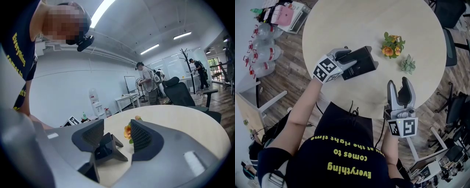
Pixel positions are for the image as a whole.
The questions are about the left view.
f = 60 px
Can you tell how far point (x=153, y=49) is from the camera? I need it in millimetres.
roughly 3086 mm

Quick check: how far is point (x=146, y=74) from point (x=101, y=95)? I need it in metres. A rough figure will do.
roughly 1.75 m

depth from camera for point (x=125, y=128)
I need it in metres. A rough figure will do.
roughly 0.21 m

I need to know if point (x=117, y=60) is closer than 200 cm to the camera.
no

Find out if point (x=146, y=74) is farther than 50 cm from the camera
yes

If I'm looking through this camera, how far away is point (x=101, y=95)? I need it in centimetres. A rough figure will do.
roughly 221 cm

